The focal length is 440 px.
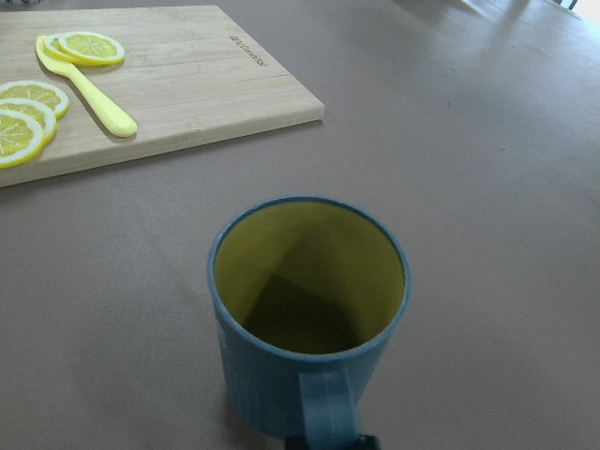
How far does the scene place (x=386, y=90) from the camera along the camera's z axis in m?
0.55

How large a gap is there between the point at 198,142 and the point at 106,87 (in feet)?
0.31

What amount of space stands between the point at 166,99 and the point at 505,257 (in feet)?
1.08

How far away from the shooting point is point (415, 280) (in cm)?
33.5

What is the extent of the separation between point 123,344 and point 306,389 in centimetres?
14.8

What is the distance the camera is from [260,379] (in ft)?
0.55

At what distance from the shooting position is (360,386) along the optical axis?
18.4 cm

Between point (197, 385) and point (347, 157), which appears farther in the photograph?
point (347, 157)

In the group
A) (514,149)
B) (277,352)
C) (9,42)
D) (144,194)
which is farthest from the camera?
(514,149)

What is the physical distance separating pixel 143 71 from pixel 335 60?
10.15 inches

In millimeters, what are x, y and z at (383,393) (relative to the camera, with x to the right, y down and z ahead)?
(51, 101, 265)

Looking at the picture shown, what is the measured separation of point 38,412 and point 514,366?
0.29 m

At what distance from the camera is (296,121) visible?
1.444ft

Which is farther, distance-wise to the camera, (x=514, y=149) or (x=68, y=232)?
(x=514, y=149)

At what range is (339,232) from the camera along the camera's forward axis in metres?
0.21

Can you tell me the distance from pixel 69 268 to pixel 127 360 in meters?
0.07

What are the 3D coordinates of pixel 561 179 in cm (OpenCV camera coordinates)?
(29.5, -5.4, 49.3)

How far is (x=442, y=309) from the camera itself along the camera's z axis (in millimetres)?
321

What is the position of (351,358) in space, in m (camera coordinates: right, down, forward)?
(0.017, 0.045, 0.149)

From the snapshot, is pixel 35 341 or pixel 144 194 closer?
pixel 35 341

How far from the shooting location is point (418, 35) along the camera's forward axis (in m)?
0.71

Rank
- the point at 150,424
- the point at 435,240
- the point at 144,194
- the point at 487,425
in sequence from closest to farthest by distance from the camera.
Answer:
1. the point at 150,424
2. the point at 487,425
3. the point at 144,194
4. the point at 435,240

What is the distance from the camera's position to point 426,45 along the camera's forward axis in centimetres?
68.3
